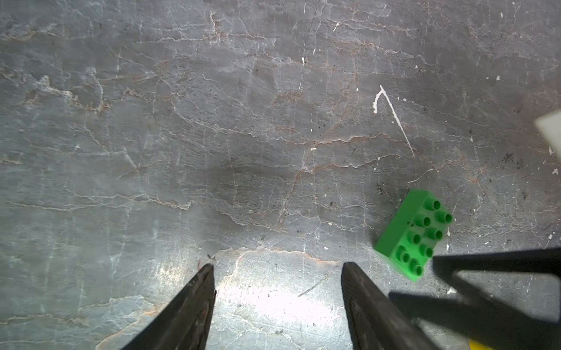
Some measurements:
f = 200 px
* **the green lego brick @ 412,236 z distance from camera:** 16 centimeters.
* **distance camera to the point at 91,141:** 13 centimeters.
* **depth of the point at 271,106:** 15 centimeters.
